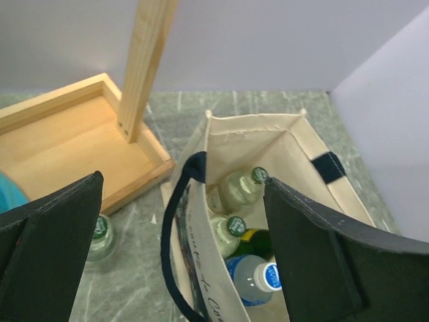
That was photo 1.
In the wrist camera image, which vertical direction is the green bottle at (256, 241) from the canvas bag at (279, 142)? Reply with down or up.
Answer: Down
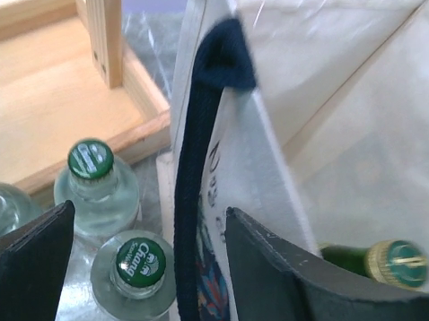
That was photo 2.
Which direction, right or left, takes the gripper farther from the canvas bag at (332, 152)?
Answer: Left
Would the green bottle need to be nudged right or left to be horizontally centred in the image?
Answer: Left
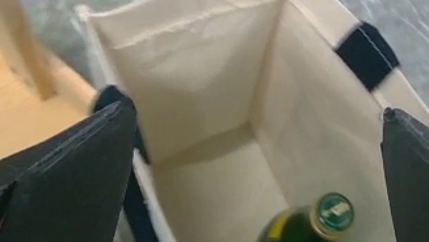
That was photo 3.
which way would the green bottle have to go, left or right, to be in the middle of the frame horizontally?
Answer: Left
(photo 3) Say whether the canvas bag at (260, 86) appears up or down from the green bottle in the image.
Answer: Up
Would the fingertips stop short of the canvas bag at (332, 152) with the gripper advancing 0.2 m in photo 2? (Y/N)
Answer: N
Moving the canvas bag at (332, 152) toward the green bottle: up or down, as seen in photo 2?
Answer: Down
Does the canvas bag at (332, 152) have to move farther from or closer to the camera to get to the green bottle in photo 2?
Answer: Closer
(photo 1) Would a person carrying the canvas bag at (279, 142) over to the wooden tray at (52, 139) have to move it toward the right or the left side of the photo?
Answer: Left
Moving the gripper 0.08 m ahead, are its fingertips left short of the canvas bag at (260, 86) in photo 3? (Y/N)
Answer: Y
